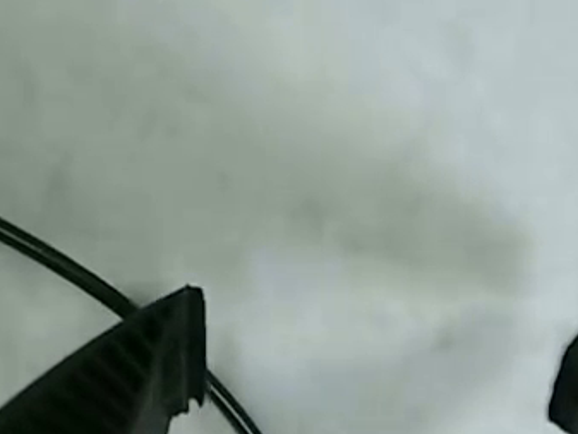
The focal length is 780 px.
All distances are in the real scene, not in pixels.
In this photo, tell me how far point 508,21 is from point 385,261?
0.171 feet

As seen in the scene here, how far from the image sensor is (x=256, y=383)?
170 mm

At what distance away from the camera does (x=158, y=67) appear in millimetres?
147

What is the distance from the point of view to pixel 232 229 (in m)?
0.159

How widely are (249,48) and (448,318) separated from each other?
0.071 metres

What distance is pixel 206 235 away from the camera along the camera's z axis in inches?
6.26

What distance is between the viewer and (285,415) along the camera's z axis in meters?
0.173

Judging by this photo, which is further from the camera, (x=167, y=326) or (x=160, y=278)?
(x=160, y=278)

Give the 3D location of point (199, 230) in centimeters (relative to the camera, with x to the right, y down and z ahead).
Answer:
(-1.8, 0.3, 15.9)

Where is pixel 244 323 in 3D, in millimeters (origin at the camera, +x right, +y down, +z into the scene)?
(-10, 23, 166)

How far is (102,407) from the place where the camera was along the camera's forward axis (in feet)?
0.339

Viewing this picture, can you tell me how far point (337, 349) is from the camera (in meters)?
0.169

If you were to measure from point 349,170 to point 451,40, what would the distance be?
31 mm

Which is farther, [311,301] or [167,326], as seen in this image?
[311,301]

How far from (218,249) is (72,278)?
3.0 centimetres

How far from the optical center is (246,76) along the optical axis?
0.485 ft

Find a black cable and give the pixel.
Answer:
[60, 265]
